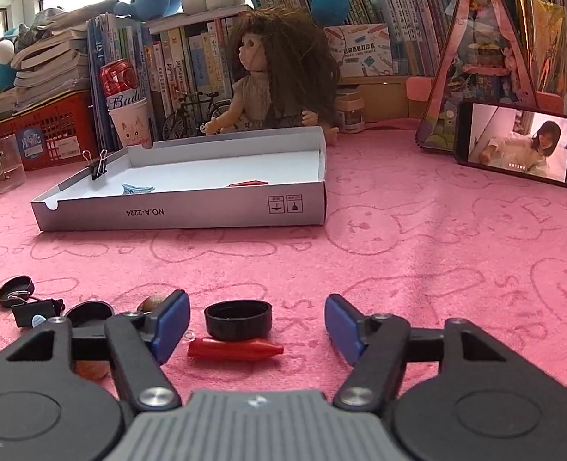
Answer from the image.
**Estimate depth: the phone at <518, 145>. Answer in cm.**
around 32.2 cm

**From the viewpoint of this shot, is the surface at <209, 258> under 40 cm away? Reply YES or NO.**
YES

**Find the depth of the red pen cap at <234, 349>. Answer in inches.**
around 5.9 in

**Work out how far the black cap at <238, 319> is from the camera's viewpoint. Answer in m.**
around 0.151 m

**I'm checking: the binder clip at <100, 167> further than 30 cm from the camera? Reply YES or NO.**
YES

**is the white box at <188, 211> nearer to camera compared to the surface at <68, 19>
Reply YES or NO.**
YES

